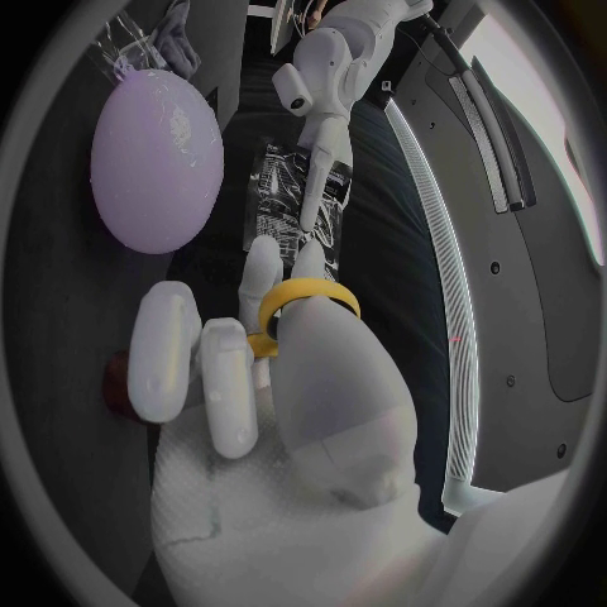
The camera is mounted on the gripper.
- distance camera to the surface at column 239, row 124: 92 cm.
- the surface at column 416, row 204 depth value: 132 cm.
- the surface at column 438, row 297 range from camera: 110 cm.
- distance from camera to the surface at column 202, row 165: 13 cm.
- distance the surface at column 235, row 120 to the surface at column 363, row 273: 126 cm.
